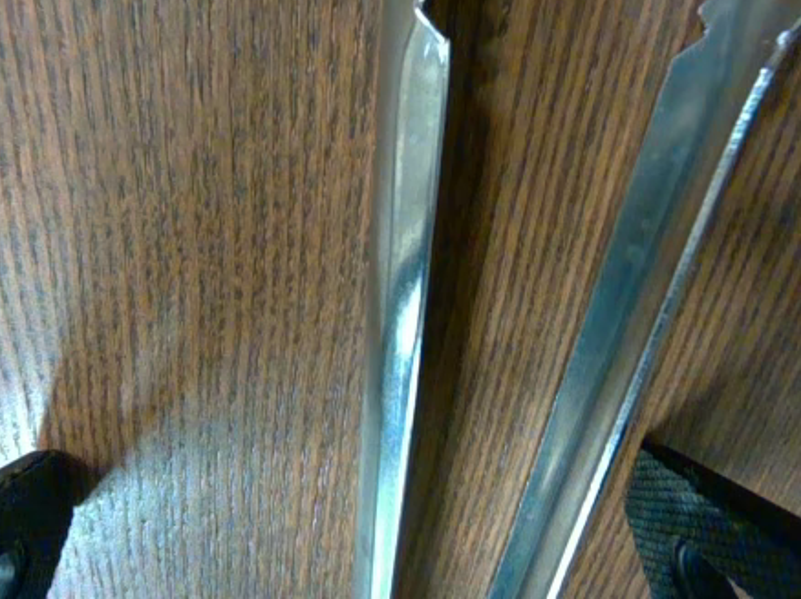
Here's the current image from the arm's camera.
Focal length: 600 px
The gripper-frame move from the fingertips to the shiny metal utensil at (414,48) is 0.8 cm to the right, 6.5 cm up and 0.3 cm forward.
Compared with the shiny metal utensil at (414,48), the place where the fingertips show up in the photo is lower.
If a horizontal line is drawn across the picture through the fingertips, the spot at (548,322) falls above it.
